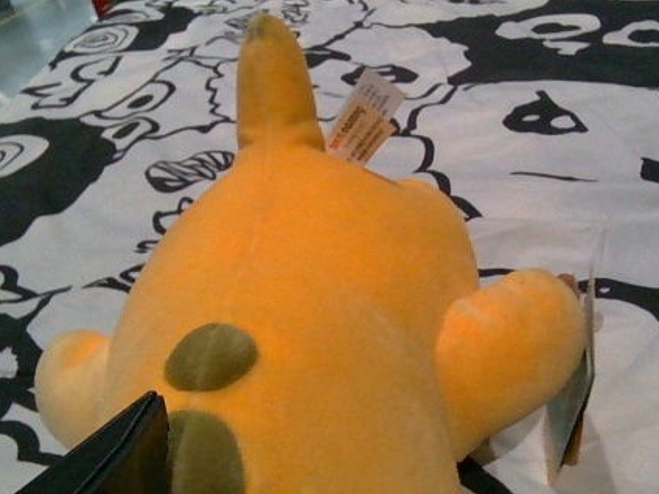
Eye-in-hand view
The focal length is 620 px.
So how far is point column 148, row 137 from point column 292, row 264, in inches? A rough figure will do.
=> ~20 in
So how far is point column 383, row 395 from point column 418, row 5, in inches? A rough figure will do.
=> ~36 in
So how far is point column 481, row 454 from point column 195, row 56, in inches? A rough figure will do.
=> ~29 in
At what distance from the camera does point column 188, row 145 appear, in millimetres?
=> Depth: 606 mm.
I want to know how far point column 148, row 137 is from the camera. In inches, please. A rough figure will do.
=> Approximately 25 in.
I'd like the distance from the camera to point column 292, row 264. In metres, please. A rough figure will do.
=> 0.17 m from the camera.
